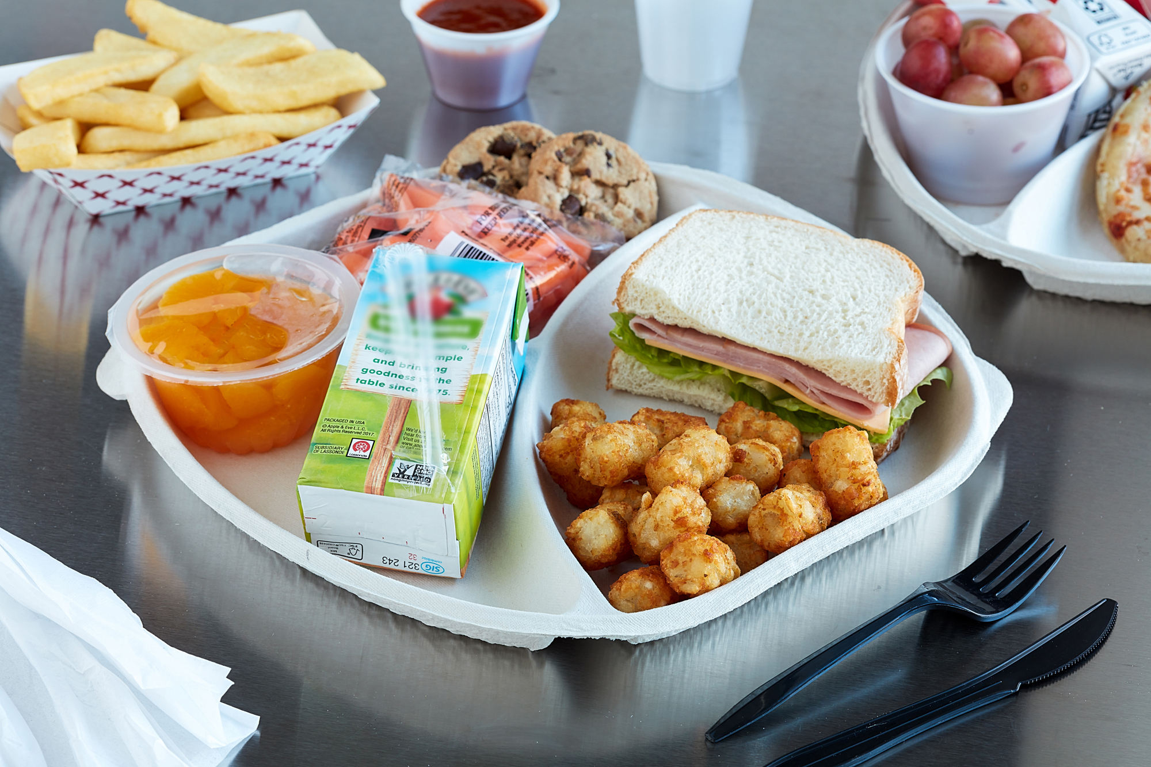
the french fry near 207,131 camera depth (m): 0.566
the fiber compostable lunch tray near 532,501 camera depth (m): 0.447
the black plastic fork near 923,598 camera depth (m): 0.431
the juice box near 416,411 camera depth (m): 0.432
the pile of tater tots near 698,492 camera depth (m): 0.441
